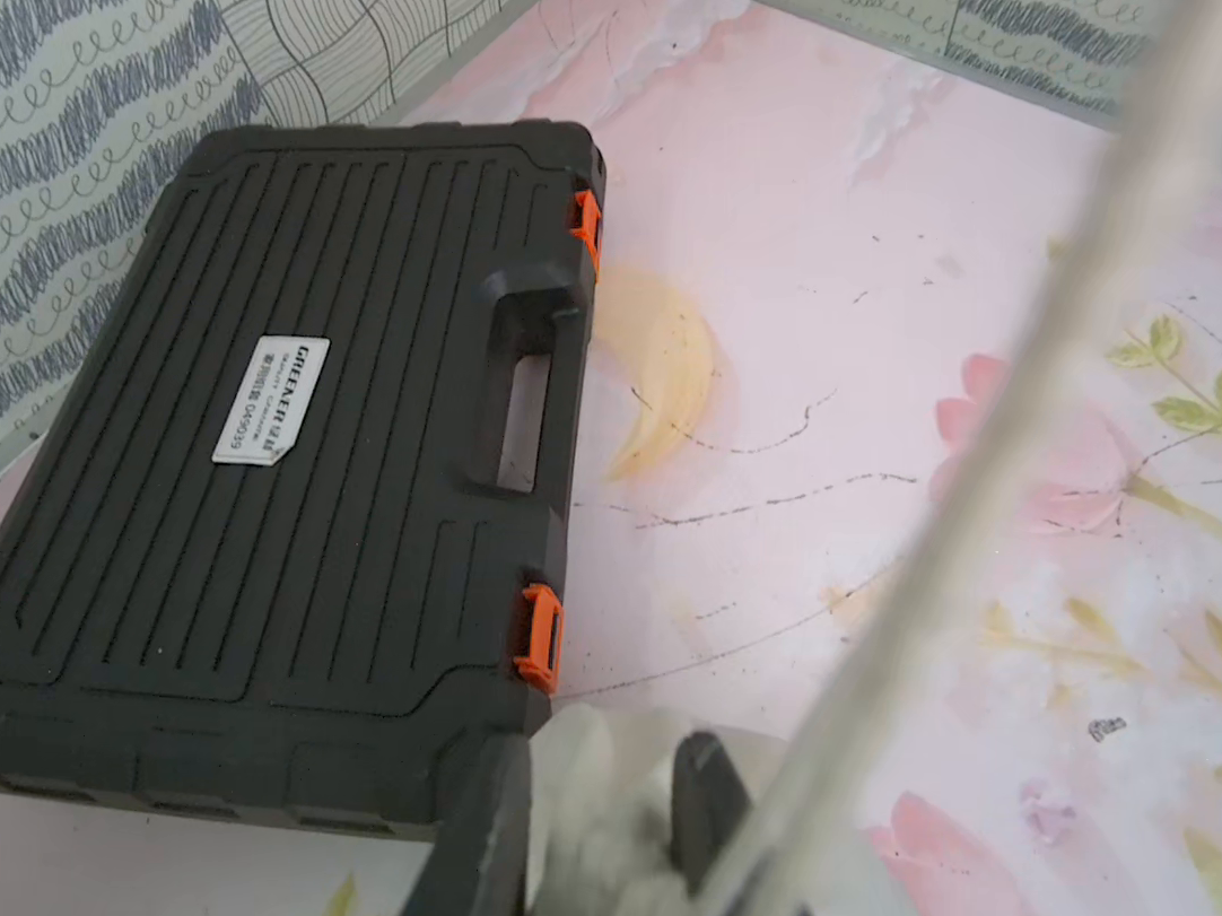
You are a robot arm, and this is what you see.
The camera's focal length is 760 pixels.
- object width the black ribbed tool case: 269 millimeters
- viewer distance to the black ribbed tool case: 331 millimeters
